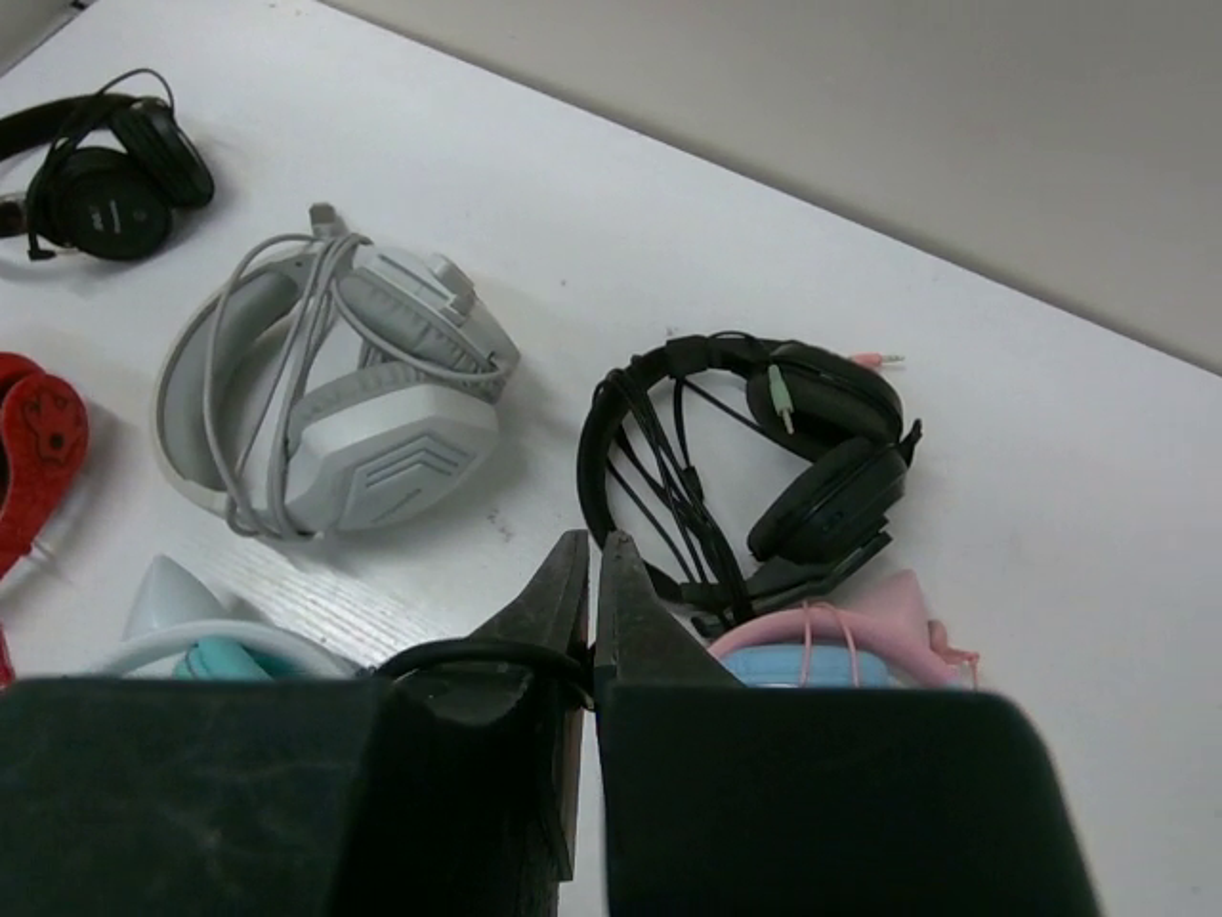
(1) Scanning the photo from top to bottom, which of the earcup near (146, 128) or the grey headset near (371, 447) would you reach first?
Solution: the earcup
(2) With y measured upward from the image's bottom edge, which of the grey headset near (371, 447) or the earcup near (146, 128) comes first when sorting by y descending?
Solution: the earcup
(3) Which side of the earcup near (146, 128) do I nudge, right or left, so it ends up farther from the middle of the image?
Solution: right
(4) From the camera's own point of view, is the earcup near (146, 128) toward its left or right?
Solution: left
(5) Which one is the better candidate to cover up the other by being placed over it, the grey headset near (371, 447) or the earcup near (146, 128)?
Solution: the grey headset
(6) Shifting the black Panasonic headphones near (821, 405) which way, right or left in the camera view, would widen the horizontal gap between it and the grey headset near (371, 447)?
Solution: right
